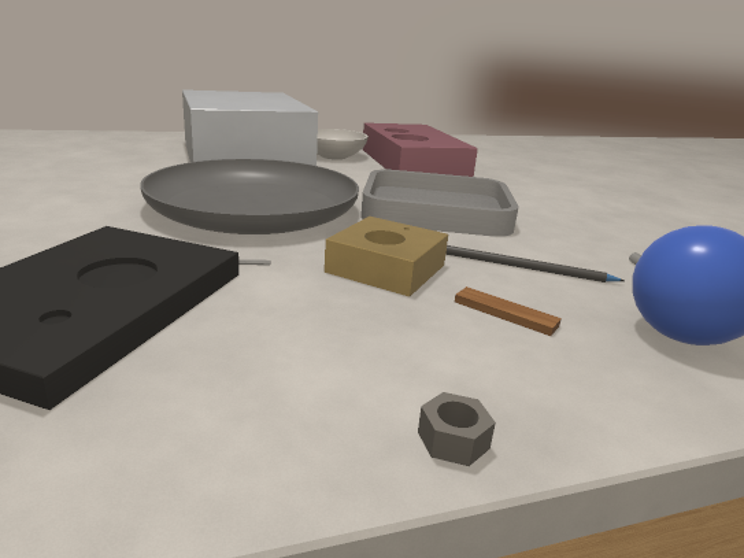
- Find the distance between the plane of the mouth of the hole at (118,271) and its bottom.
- 0.4 centimetres
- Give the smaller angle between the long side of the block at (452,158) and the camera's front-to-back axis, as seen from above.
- 17 deg
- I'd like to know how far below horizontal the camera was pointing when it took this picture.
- 24 deg
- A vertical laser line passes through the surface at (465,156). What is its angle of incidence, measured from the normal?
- 90 deg
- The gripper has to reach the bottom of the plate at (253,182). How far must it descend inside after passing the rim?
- 2.1 centimetres
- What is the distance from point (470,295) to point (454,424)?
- 12.3 centimetres
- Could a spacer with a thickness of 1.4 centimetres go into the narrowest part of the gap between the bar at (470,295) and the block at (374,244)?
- yep
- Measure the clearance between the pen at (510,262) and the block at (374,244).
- 1.5 centimetres
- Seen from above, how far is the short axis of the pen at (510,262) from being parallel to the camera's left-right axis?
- 75 deg
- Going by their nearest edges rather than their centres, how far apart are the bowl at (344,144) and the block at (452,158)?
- 0.9 centimetres
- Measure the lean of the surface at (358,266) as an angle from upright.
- 0 deg
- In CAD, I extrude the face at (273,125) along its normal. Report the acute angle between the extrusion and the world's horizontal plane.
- 0 deg
